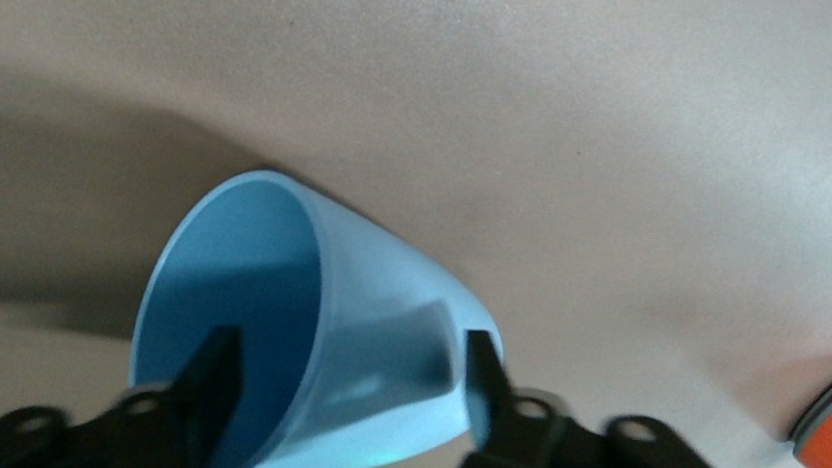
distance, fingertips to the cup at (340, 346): 0.051 metres
